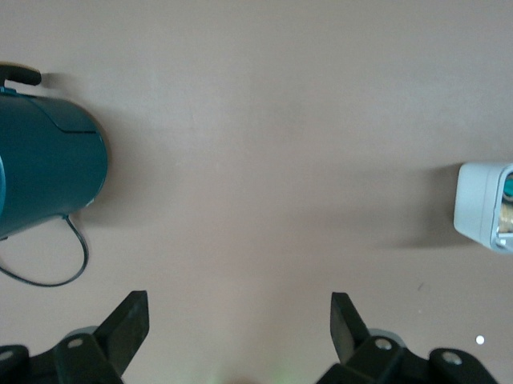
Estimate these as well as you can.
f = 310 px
(1) The teal container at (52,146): how do the jaws need to move on all three axes to get there? Reply in plain English.
Solution: In the tool frame, the teal container is offset from the fingertips by 29.6 cm to the left, 10.9 cm up and 30.2 cm forward.
